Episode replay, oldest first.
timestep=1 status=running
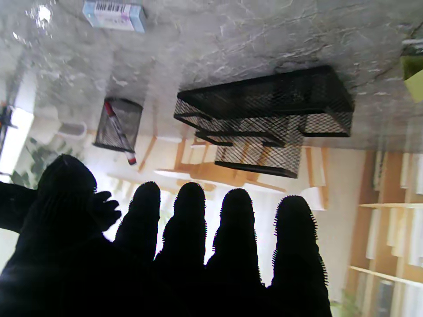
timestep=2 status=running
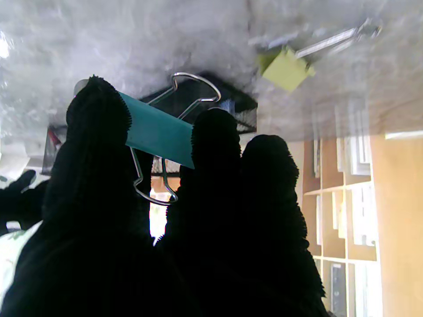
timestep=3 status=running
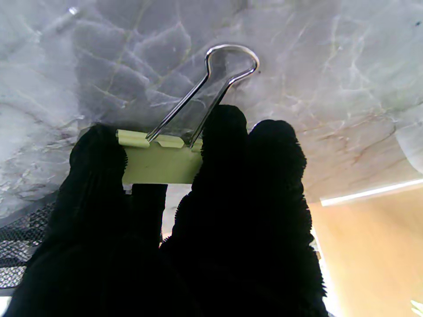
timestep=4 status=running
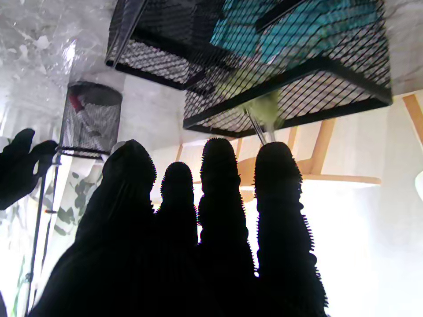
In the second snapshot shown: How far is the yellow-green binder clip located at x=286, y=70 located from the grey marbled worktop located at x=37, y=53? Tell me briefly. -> Somewhere around 22.7 cm.
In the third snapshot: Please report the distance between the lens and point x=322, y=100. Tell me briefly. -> Looks like 12.4 cm.
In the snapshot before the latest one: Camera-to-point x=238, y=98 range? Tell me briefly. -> Roughly 10.8 cm from the viewpoint.
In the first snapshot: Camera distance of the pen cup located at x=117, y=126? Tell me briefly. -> 46.1 cm, roughly.
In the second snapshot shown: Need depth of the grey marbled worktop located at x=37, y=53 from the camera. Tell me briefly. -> It's 20.4 cm away.
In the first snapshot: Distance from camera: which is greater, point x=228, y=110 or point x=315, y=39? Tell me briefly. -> Point x=228, y=110, it's more distant.
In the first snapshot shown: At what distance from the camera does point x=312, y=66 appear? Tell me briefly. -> The camera is 24.2 cm from point x=312, y=66.
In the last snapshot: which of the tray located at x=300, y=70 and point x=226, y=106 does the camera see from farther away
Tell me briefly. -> Point x=226, y=106, it's more distant.
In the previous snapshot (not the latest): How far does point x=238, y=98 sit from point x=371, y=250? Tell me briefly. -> I'd say 36.6 cm.
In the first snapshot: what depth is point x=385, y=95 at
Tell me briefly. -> Somewhere near 27.8 cm.
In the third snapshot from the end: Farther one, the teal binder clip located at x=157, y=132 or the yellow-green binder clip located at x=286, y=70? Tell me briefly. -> The yellow-green binder clip.
